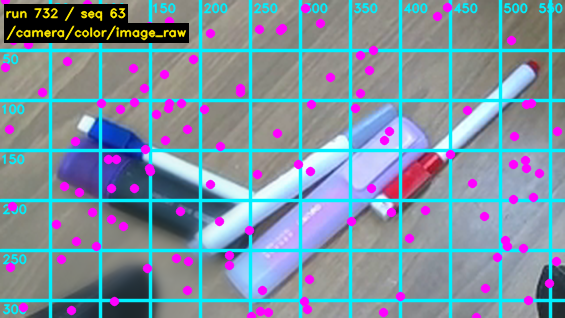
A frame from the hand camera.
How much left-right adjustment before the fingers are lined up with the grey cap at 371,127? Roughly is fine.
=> Roughly 5 millimeters to the right for the grey cap at 371,127.
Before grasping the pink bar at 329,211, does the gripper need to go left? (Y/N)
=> Y
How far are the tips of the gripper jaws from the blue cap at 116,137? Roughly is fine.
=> My estimate: 248 millimeters.
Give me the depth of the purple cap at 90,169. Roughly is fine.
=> I'd estimate 349 millimeters.
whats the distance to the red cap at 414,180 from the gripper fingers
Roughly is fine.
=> 190 millimeters in a straight line.
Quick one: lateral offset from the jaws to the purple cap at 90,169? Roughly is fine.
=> Approximately 138 millimeters to the left.
